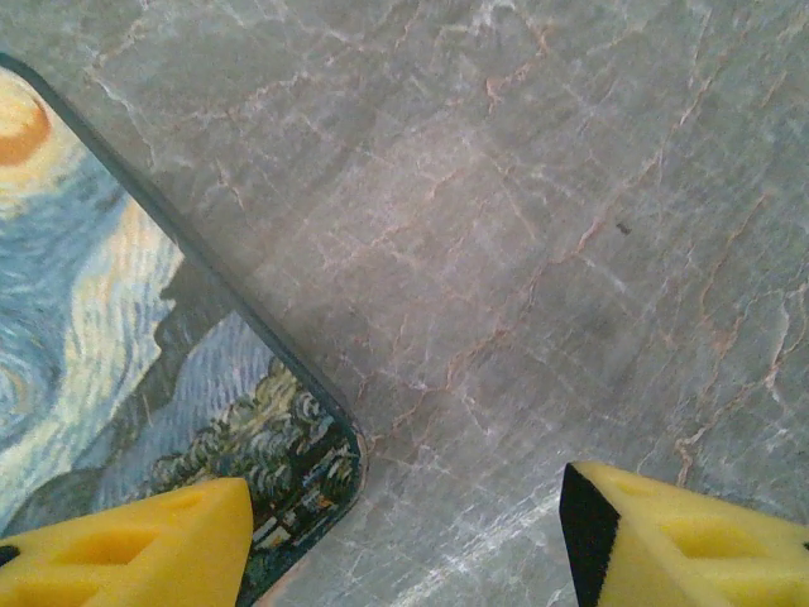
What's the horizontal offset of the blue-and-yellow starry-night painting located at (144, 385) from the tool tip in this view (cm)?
About 5.5 cm to the left, I think.

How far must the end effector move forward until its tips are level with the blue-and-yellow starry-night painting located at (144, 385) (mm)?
Approximately 16 mm.

